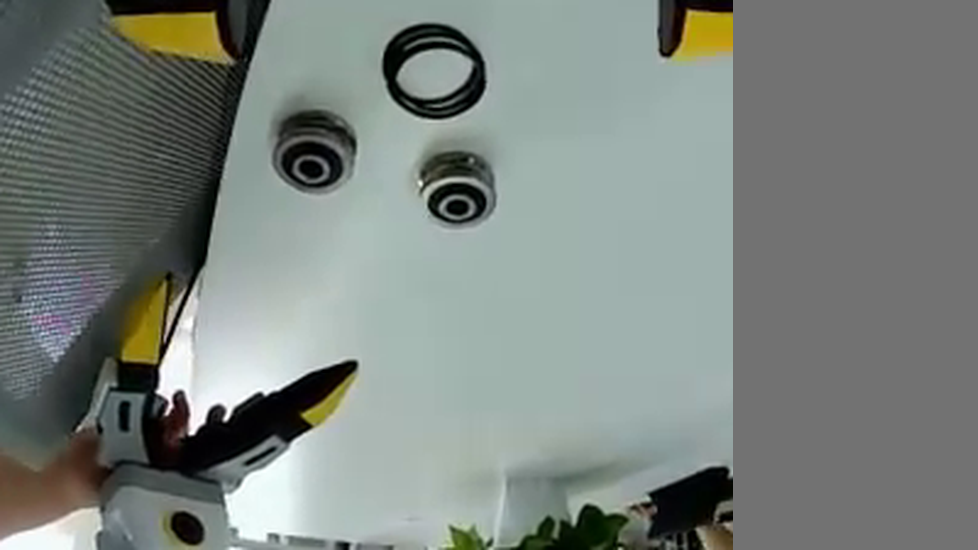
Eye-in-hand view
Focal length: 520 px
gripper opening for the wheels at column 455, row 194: 4.0 cm
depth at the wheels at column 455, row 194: 26.9 cm
